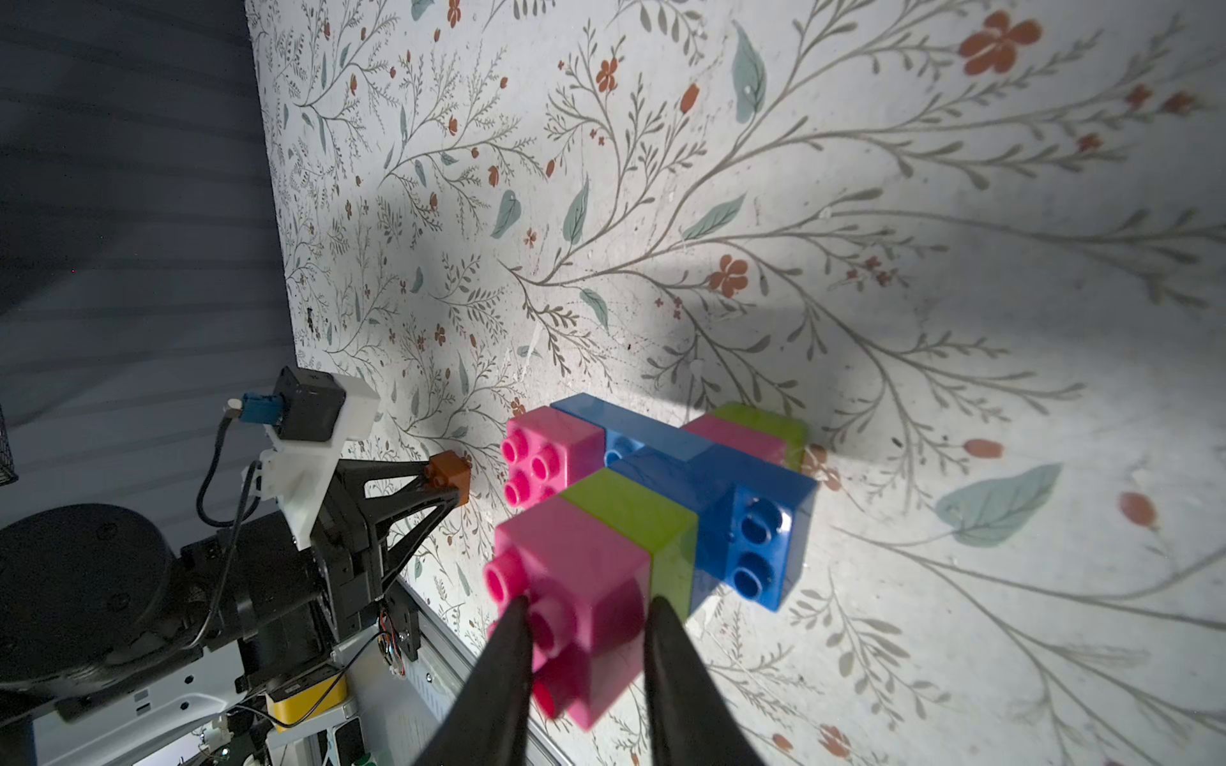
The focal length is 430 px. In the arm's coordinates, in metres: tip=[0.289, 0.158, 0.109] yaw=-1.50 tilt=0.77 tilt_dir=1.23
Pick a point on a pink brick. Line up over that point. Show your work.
Pink brick: pixel (571, 572)
Spot straight below the gripper: (598, 619)
Error right in the picture ≈ -0.001 m
Error up in the picture ≈ 0.014 m
Picture right, in the arm's axes = (cos(yaw), sin(yaw)) = (cos(-1.50), sin(-1.50)) = (0.071, -0.997)
Picture up, in the arm's axes = (-sin(yaw), cos(yaw)) = (0.997, 0.071)
Move = error right × picture right + error up × picture up = -0.001 × (0.071, -0.997) + 0.014 × (0.997, 0.071) = (0.014, 0.002) m
Target = tip + move = (0.289, 0.158) + (0.014, 0.002) = (0.303, 0.160) m
Length of the move = √(0.014² + 0.002²) = 0.014 m
Already lined up (within 0.02 m)? 0.014 < 0.02, so yes
